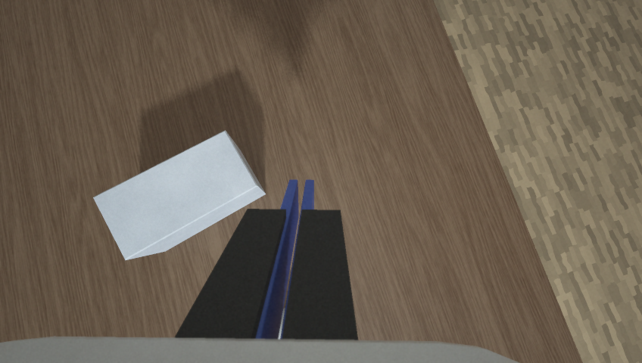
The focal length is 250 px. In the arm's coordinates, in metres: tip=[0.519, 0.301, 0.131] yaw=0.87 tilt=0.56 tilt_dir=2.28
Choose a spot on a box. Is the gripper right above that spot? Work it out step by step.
Box: at (179, 197)
Spot straight below the gripper: (299, 207)
Offset right in the image ≈ -0.079 m
Offset up in the image ≈ 0.002 m
Image right, in the arm's axes = (cos(yaw), sin(yaw)) = (cos(0.87), sin(0.87)) = (0.645, 0.764)
Image up, in the arm's axes = (-sin(yaw), cos(yaw)) = (-0.764, 0.645)
Move = offset right * image right + offset up * image up = -0.079 * (0.645, 0.764) + 0.002 * (-0.764, 0.645) = (-0.052, -0.059) m
New position = tip + move = (0.519, 0.301) + (-0.052, -0.059) = (0.467, 0.242) m
Distance to move = sqrt((-0.052)^2 + (-0.059)^2) = 0.079 m
Lined up (within 0.02 m)? 0.079 >= 0.02, so no
